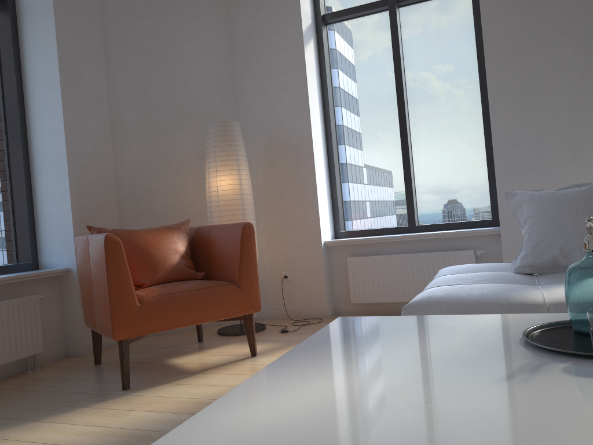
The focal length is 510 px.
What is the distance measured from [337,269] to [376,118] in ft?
4.28

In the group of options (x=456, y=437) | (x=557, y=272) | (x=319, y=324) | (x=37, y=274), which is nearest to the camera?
(x=456, y=437)

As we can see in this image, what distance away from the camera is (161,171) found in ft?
13.1

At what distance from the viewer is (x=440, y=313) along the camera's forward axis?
191cm

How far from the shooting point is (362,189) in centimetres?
435

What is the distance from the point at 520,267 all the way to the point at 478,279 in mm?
254

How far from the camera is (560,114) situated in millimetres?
3367

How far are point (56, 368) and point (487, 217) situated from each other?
10.6 feet

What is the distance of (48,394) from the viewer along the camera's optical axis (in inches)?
104

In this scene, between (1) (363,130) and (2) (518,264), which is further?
(1) (363,130)

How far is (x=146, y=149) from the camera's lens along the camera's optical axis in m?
3.97

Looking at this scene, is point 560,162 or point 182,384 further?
point 560,162

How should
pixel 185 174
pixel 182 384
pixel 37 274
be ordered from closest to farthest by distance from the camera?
1. pixel 182 384
2. pixel 37 274
3. pixel 185 174

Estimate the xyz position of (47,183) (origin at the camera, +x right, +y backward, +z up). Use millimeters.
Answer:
(-1711, -3525, 268)

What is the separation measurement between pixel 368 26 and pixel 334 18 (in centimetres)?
30

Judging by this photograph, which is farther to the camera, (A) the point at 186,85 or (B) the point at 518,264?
(A) the point at 186,85

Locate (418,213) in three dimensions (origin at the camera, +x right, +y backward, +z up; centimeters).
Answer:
(100, -418, 7)

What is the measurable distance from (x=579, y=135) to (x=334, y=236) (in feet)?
6.35

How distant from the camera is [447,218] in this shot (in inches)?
161

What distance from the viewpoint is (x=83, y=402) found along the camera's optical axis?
8.03 ft

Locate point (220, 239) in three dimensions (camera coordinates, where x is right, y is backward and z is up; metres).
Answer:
(-0.46, -3.15, -0.10)

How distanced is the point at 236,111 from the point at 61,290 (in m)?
1.92

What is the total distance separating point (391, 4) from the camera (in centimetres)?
409
